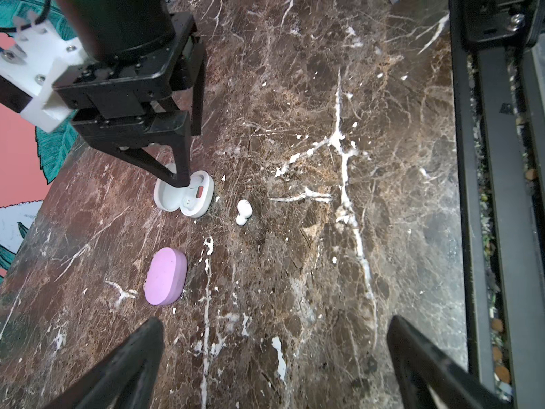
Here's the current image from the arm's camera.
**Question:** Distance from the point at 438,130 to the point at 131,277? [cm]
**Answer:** Close to 40.1 centimeters.

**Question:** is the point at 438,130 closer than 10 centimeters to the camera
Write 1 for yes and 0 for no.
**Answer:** 0

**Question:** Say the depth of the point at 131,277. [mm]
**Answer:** 316 millimeters or so.

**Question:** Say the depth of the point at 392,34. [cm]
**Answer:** 28.0 centimeters from the camera.

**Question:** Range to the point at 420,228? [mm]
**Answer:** I'd estimate 202 millimeters.

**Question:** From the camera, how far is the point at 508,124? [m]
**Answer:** I'd say 0.200 meters.

